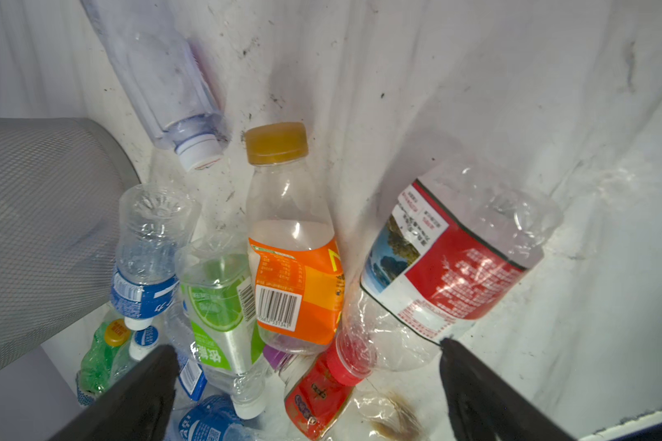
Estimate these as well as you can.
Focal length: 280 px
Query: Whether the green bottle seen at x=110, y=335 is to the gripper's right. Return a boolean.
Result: False
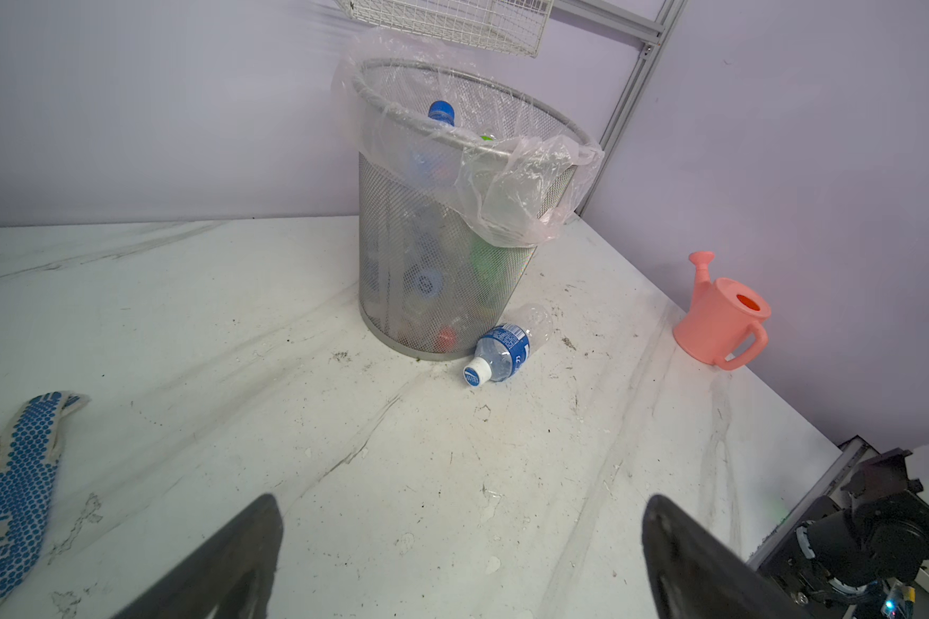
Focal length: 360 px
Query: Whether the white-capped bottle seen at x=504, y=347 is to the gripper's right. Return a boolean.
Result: True
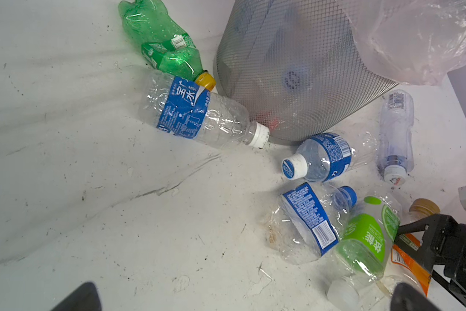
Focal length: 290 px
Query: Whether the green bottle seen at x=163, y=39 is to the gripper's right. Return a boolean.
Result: False
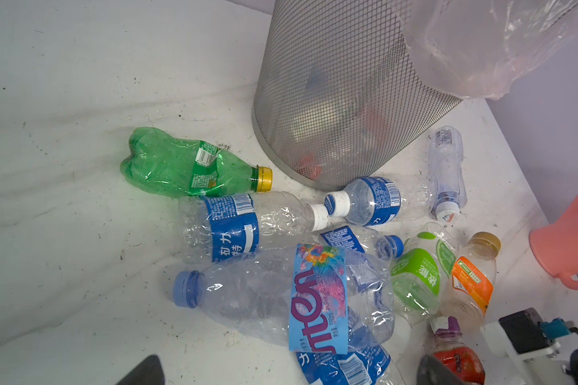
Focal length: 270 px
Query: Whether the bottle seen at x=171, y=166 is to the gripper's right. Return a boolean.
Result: False
